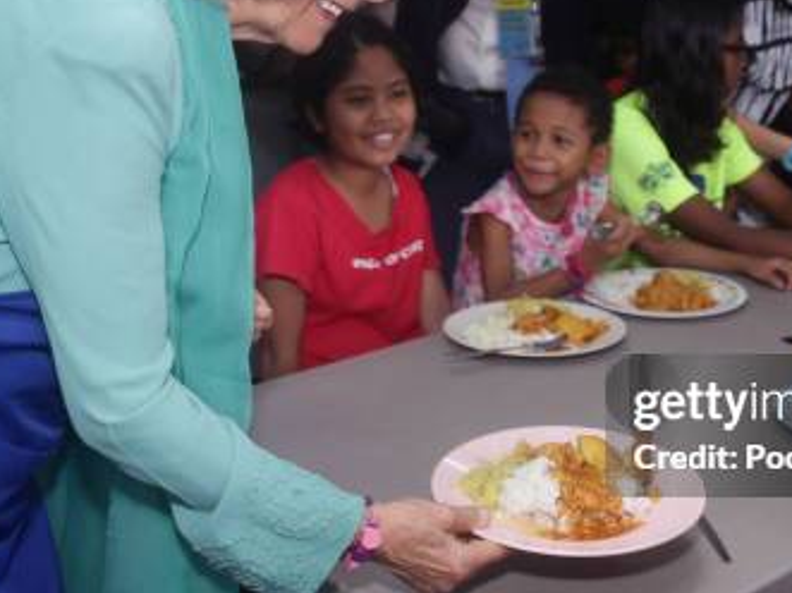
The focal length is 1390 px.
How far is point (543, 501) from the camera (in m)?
1.29
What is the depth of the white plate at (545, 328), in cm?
182.3
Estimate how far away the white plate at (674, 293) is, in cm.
204.7
